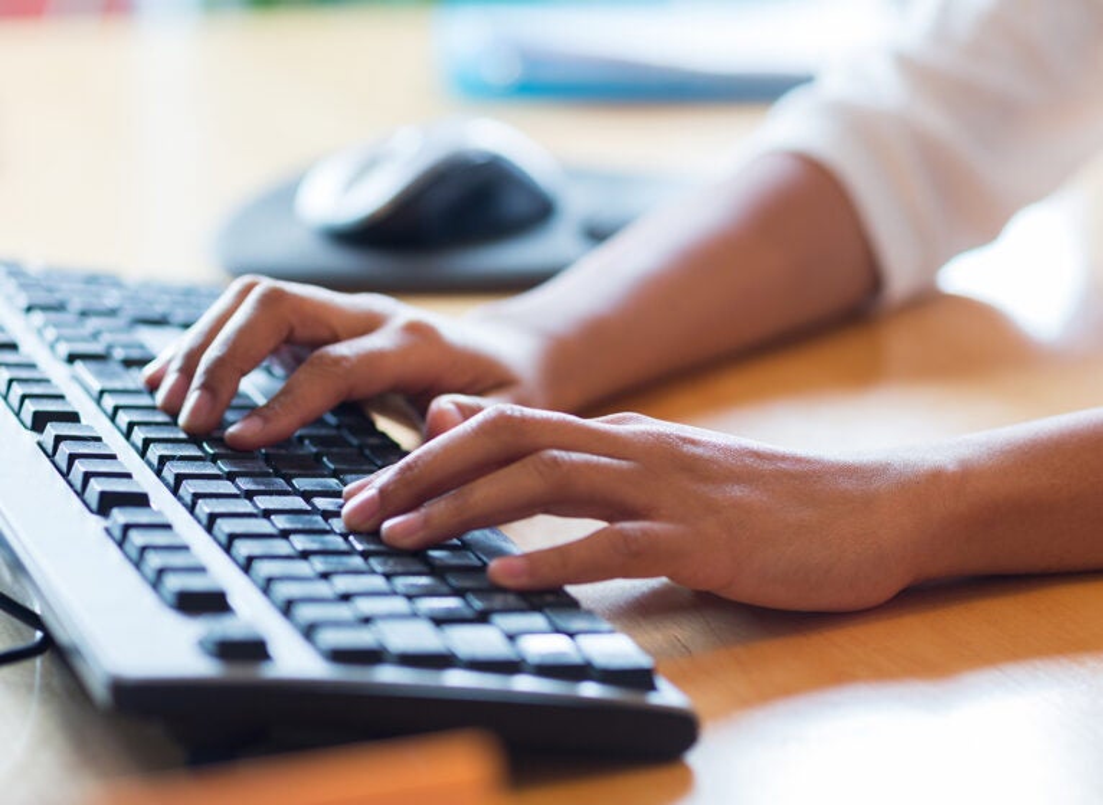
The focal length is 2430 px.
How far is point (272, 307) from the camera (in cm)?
74.5
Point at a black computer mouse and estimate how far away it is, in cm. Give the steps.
Position in the image: (431, 187)
Edge pixels: (295, 199), (560, 173)
Size in the image = sqrt((560 - 295)^2 + (199 - 173)^2) = 266 px
True size ≈ 10.7 cm
Distance = focal length * true size / size in the image = 2430 * 10.7 / 266 = 97.7 cm
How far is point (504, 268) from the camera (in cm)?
94.7
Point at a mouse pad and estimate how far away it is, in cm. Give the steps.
Position in the image: (452, 264)
Edge pixels: (219, 259), (686, 186)
Size in the image = sqrt((686 - 219)^2 + (259 - 186)^2) = 473 px
True size ≈ 18.8 cm
Distance = focal length * true size / size in the image = 2430 * 18.8 / 473 = 96.6 cm
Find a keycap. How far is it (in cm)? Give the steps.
Position in the image: (481, 647)
Edge pixels: (441, 630), (520, 664)
Size in the image = sqrt((520 - 441)^2 + (664 - 630)^2) = 86 px
True size ≈ 2.1 cm
Distance = focal length * true size / size in the image = 2430 * 2.1 / 86 = 59.3 cm
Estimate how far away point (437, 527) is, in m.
0.646
